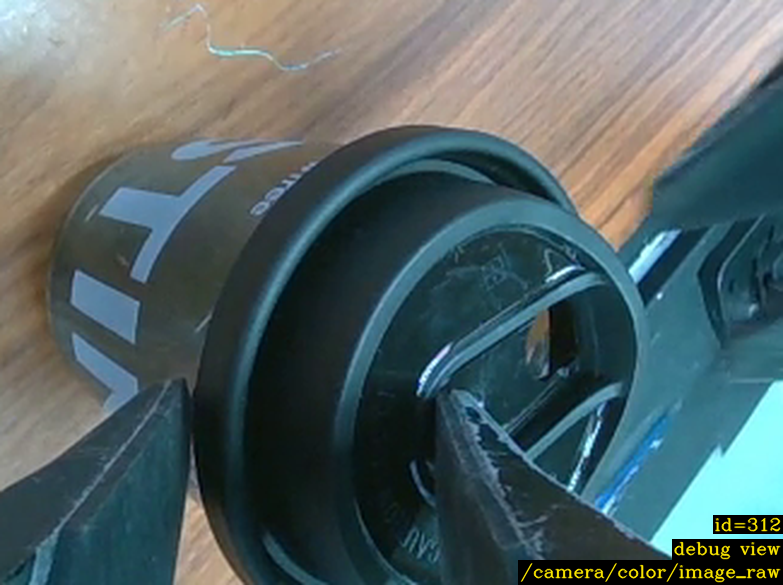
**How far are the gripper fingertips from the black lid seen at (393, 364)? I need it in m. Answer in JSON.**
{"value_m": 0.017}

